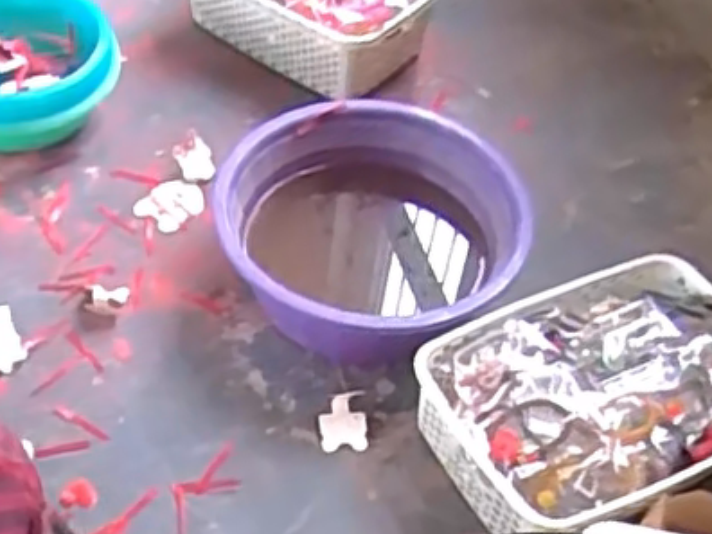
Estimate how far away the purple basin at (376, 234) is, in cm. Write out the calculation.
Edges: (214, 230), (532, 230)
Real size ≈ 30.8 cm
Apparent size = 532 - 214 = 318 px
Focal length ≈ 1030 px
Distance = focal length · real size / apparent size = 1030 · 30.8 / 318 = 99.8 cm
